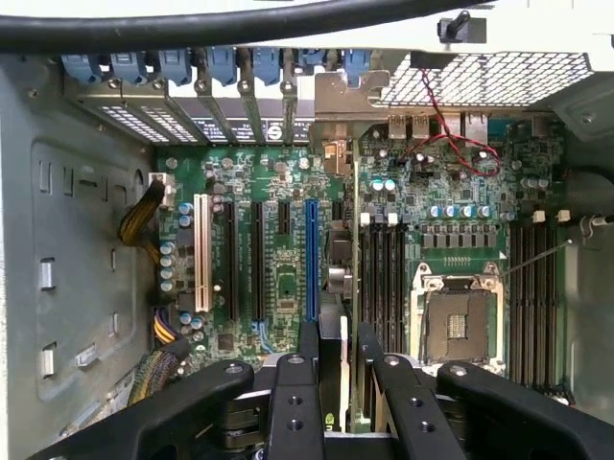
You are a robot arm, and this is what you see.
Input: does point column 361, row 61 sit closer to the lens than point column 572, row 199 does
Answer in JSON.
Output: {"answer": true}
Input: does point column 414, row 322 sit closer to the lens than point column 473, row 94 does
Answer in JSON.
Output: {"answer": false}
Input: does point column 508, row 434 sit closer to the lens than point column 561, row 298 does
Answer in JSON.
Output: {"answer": true}
